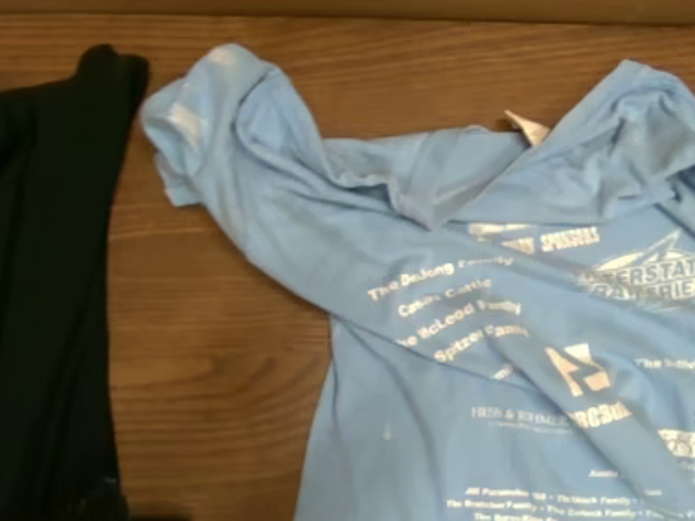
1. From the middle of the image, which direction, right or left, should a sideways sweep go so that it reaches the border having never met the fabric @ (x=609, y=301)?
Left
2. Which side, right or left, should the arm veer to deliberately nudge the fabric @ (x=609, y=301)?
Right
